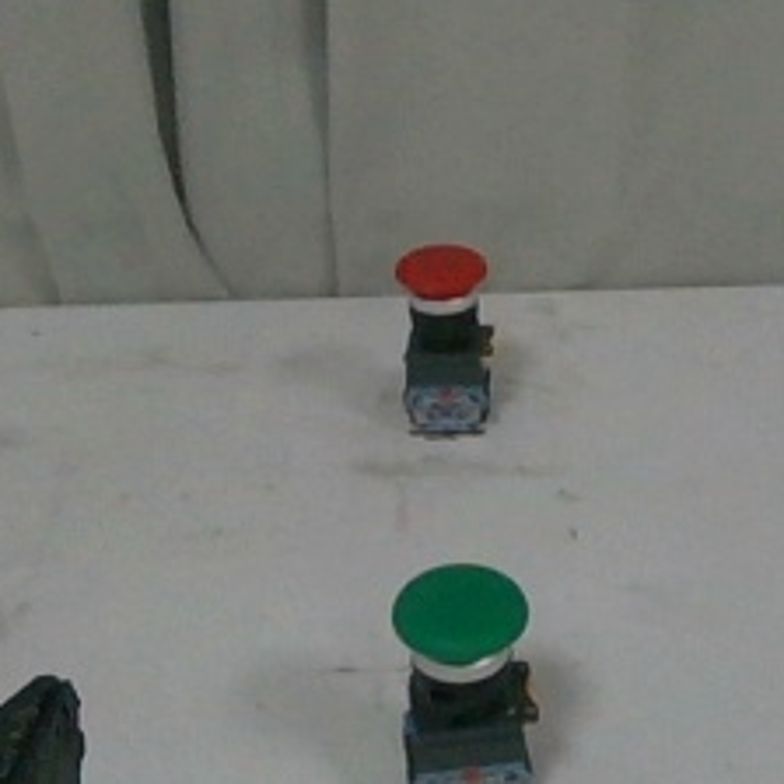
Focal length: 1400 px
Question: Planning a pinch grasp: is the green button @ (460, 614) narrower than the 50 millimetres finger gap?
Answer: Yes.

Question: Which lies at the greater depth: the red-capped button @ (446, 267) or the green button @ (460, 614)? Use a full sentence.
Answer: Between the green button @ (460, 614) and the red-capped button @ (446, 267), the one that lies farther from the camera is the red-capped button.

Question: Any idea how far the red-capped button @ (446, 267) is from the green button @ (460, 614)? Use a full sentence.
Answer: In the real scene, the red-capped button @ (446, 267) and the green button @ (460, 614) are separated by 0.214 metres, point to point.

